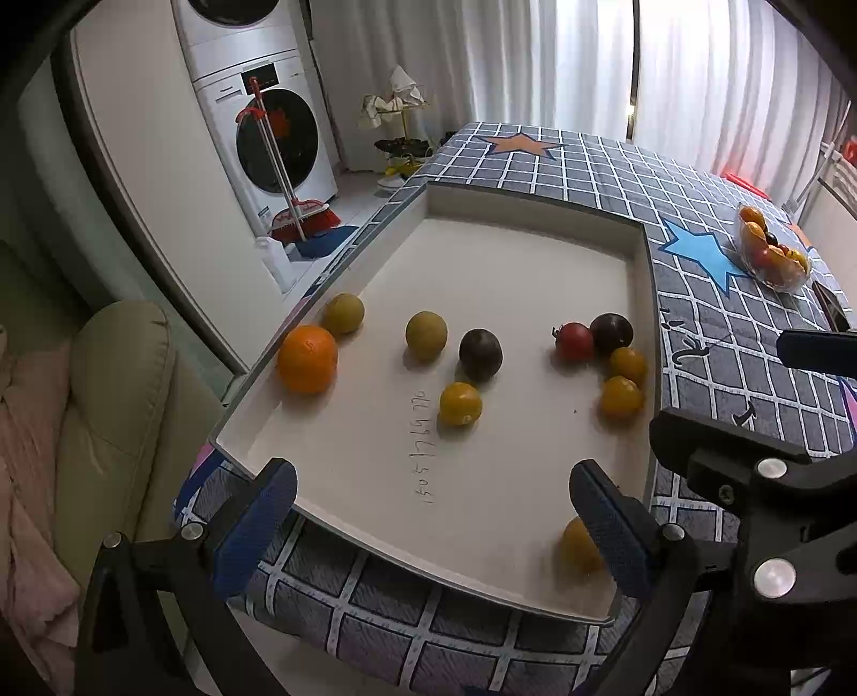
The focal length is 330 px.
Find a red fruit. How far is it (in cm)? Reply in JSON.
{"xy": [574, 341], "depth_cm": 17.6}
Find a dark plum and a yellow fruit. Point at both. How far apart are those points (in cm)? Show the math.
Dark plum: pixel (481, 355), depth ≈ 17.5 cm
Yellow fruit: pixel (459, 403), depth ≈ 16.1 cm
Gap across the image ≈ 2.7 cm
Depth gap = 17.5 - 16.1 = 1.4 cm
Distance = √(gap across the image² + depth gap²) = √(2.7² + 1.4²) = 3.0 cm
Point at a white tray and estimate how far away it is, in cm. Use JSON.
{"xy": [536, 214], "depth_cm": 26.6}
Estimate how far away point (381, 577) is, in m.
0.130
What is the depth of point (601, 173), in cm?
36.2
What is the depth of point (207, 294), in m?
0.725
